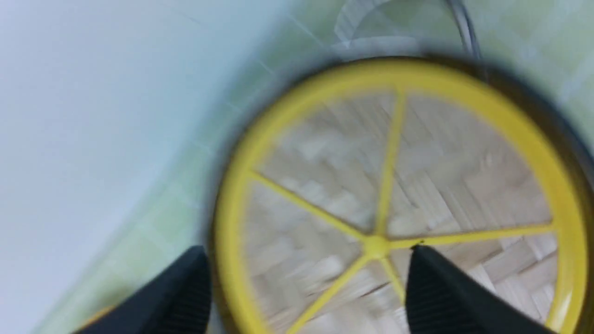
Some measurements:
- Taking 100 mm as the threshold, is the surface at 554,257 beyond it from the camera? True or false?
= True
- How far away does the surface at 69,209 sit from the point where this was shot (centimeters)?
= 31.4
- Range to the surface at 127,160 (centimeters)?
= 32.7
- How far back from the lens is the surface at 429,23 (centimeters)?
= 34.1
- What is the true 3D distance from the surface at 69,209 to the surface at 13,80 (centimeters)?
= 13.5
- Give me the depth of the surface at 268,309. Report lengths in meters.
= 0.290
